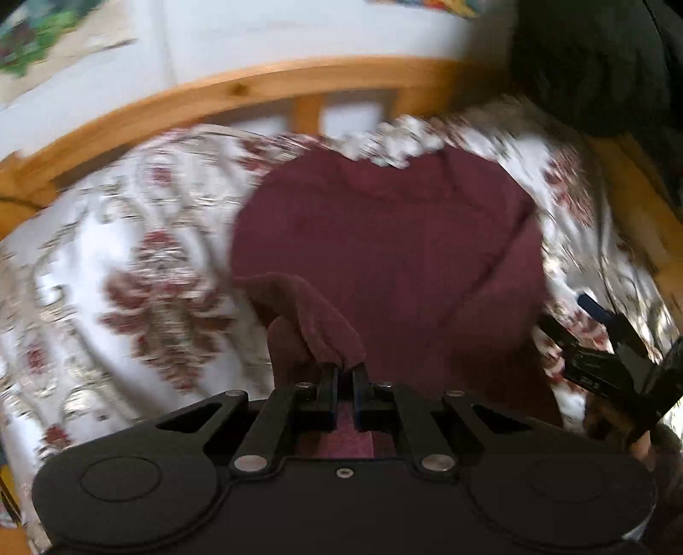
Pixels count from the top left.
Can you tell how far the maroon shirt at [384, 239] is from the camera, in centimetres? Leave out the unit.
40
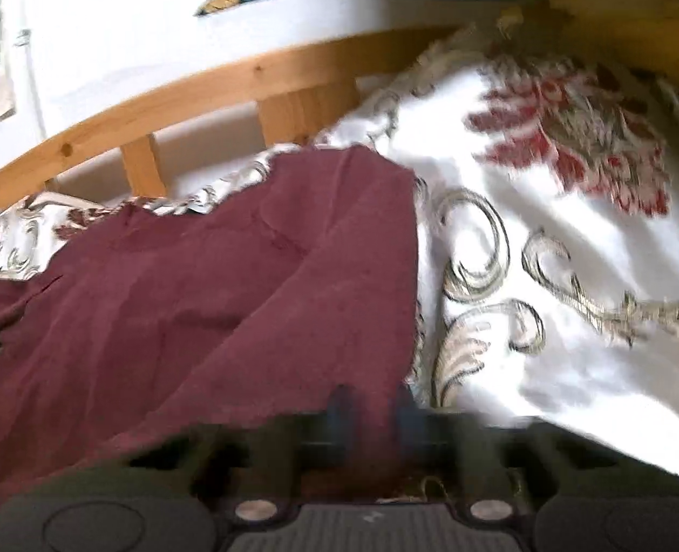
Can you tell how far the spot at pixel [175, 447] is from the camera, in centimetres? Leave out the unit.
8
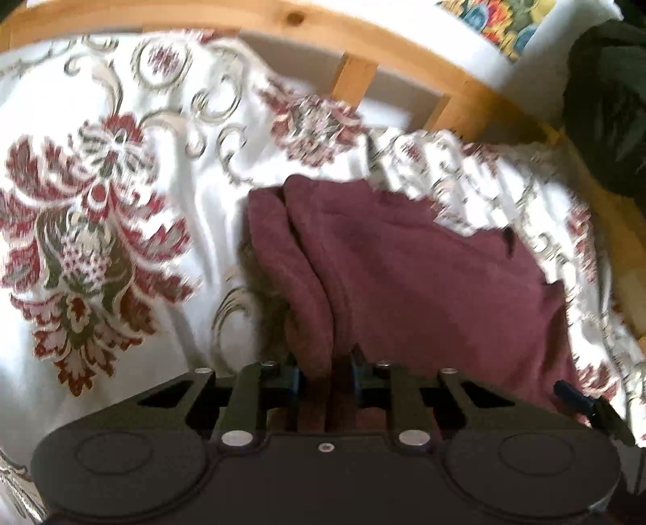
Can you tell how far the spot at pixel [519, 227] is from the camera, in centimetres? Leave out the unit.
38
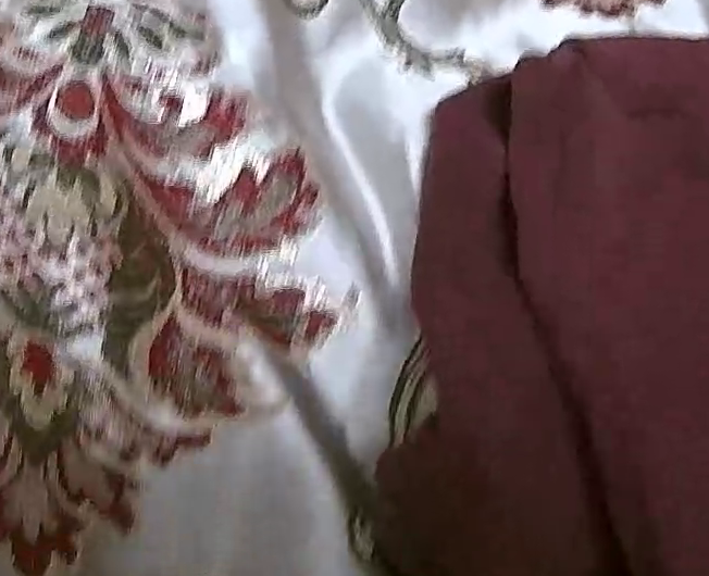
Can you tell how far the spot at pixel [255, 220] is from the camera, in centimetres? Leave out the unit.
24
